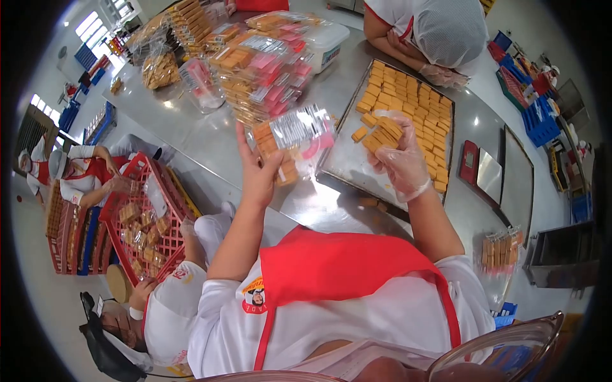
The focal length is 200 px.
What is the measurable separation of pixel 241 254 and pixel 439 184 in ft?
1.514

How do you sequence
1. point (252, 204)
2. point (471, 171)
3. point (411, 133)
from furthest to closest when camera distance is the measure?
point (471, 171)
point (252, 204)
point (411, 133)

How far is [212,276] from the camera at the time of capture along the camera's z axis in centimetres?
31.7

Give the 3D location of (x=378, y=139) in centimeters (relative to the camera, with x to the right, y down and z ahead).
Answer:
(9.6, -7.5, 25.6)

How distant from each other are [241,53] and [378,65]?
1.389ft

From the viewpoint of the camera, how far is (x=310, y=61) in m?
0.410

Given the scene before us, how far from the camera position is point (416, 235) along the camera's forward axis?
0.301 m

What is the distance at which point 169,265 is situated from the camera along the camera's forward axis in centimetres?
73.6

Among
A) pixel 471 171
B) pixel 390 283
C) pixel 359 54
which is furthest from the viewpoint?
pixel 359 54

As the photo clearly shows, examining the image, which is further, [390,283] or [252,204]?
[252,204]

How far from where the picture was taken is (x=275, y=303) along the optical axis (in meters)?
0.202

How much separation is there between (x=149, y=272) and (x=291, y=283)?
1.121 metres

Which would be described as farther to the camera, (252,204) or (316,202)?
(316,202)

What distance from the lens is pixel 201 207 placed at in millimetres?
1193

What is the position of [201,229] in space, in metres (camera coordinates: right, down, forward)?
(-0.497, 0.170, 0.789)

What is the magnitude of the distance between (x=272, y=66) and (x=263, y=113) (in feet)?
0.337

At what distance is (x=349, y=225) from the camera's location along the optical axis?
419mm

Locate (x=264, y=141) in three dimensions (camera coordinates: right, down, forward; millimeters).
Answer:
(-72, -81, 296)

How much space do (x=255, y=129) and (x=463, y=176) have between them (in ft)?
1.806

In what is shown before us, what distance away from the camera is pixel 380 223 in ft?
1.374

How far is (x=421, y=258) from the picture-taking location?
0.750 ft

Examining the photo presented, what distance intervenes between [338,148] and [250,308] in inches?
14.17
